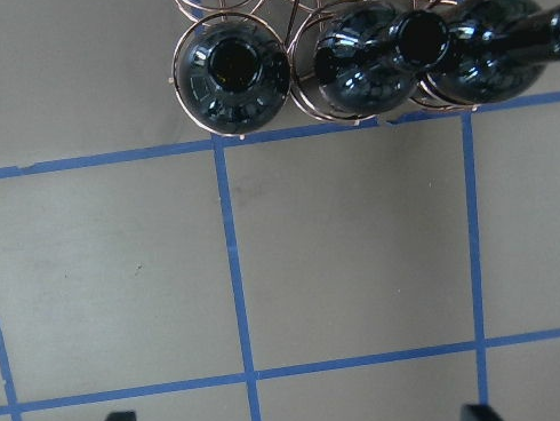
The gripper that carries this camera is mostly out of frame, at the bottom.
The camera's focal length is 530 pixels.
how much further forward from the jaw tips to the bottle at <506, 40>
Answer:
About 14.9 centimeters.
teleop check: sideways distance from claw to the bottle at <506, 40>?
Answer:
Best guess: 12.8 centimeters to the right.
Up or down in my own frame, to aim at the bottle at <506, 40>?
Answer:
Up from the camera's view.
